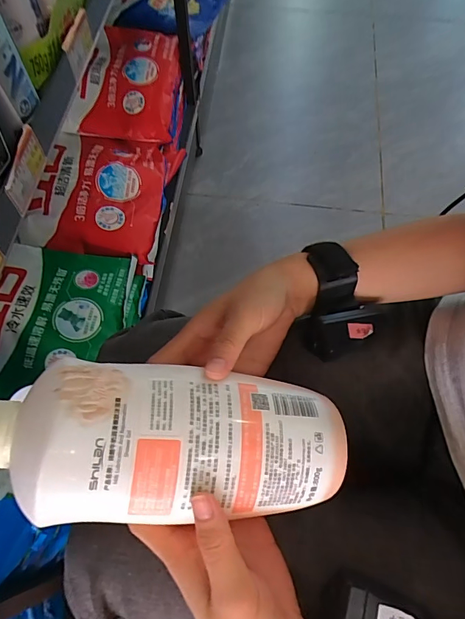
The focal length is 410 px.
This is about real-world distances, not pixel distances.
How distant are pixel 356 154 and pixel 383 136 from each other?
118mm

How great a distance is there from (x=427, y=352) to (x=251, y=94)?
1047mm

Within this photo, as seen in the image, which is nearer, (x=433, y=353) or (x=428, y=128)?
(x=433, y=353)

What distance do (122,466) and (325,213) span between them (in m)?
0.88

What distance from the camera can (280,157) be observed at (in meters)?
1.06

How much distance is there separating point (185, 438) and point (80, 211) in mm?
575

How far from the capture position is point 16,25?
0.38 meters

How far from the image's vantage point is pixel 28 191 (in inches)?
14.94

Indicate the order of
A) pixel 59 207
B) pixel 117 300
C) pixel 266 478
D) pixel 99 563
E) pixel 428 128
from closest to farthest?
pixel 266 478 < pixel 99 563 < pixel 117 300 < pixel 59 207 < pixel 428 128

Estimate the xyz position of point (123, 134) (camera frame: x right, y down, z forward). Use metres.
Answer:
(-0.211, -0.339, 0.782)

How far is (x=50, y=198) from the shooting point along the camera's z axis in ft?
2.28

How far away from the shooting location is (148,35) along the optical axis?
838 millimetres

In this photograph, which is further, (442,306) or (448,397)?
(442,306)

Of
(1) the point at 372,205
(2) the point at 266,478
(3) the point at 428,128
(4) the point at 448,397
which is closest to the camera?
(2) the point at 266,478

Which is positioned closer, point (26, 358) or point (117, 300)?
point (26, 358)

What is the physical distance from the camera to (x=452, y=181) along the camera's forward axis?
1018 millimetres

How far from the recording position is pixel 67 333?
58.5cm

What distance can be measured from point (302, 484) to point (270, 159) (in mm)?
959

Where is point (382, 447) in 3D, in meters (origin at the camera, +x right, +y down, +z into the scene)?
(0.139, 0.128, 0.375)

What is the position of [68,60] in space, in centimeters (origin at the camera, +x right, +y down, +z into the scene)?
(-17.6, -26.7, 43.4)

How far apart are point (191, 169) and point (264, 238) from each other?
0.27 m

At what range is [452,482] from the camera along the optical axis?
34.2 centimetres

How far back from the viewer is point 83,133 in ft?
2.57
